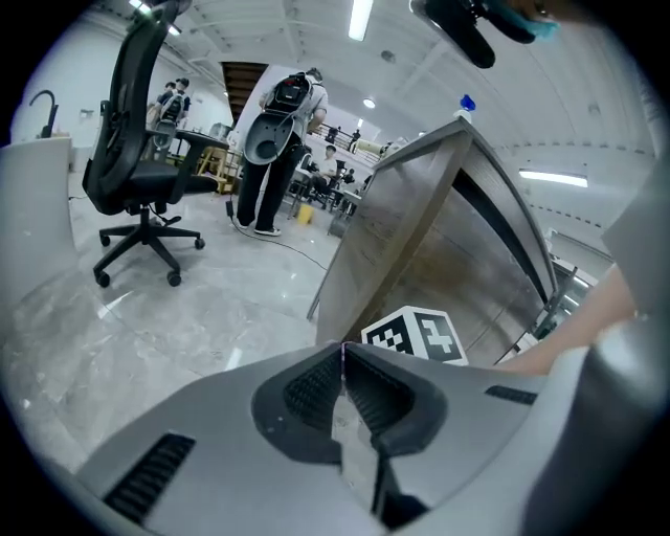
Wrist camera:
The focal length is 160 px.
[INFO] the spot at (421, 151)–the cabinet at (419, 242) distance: 18.9 centimetres
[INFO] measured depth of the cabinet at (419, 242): 19.7 centimetres
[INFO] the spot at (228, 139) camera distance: 149.3 centimetres
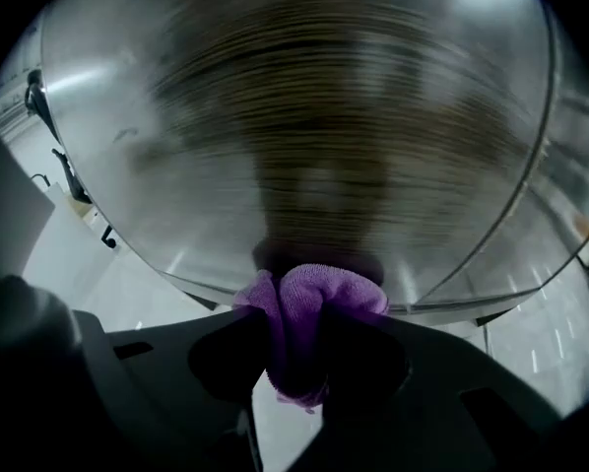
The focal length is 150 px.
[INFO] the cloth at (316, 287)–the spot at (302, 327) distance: 2.8 centimetres
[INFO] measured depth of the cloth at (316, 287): 9.3 centimetres
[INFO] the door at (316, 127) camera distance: 3.6 centimetres
